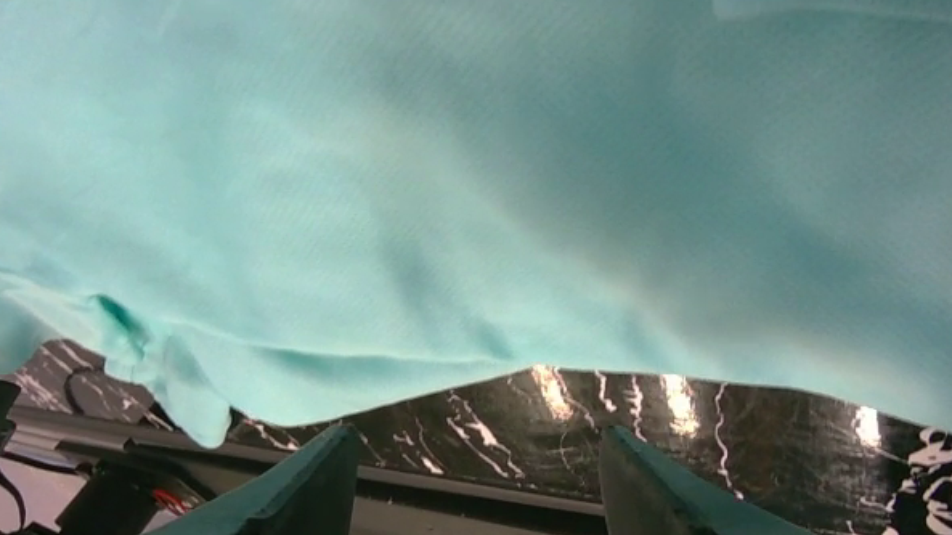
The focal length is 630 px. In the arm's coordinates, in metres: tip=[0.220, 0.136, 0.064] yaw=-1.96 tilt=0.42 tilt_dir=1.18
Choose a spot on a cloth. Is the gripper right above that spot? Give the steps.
Cloth: pixel (313, 191)
Spot straight below the gripper: (533, 327)
Gap right in the image ~ -0.056 m
Gap up in the image ~ 0.034 m
Image right, in the arm's axes = (cos(yaw), sin(yaw)) = (cos(-1.96), sin(-1.96)) = (-0.379, -0.925)
Image up, in the arm's axes = (-sin(yaw), cos(yaw)) = (0.925, -0.379)
Move = gap right * image right + gap up * image up = -0.056 * (-0.379, -0.925) + 0.034 * (0.925, -0.379) = (0.053, 0.039) m
Goal = tip + move = (0.220, 0.136) + (0.053, 0.039) = (0.273, 0.175) m
Distance to move = sqrt(0.053**2 + 0.039**2) = 0.066 m
Lined up (within 0.02 m)? 0.066 >= 0.02, so no
